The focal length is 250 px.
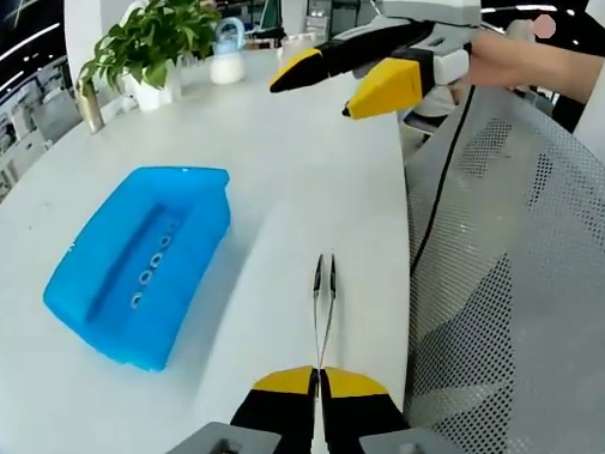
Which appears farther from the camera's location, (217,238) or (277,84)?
(217,238)

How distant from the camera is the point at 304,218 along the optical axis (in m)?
0.244

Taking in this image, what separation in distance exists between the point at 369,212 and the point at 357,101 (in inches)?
5.99

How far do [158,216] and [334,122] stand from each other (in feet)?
1.032

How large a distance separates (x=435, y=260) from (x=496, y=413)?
141mm

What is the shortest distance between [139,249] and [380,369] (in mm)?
238

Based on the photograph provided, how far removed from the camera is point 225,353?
0.509ft

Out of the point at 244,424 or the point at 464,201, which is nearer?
the point at 244,424

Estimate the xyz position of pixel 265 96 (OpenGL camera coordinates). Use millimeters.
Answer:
(-89, 300, -522)

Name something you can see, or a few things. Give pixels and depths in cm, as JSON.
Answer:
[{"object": "tweezers", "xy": [318, 284], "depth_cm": 19.0}]

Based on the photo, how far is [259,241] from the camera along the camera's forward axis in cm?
22.5

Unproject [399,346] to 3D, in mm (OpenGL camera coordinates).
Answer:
(68, -85, -155)

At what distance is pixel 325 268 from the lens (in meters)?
0.203

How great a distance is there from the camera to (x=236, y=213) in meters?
0.251

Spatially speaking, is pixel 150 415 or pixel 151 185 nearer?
pixel 150 415

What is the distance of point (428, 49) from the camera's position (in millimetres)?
106

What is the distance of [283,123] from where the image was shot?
403 millimetres

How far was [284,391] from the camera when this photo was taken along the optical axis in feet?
0.258
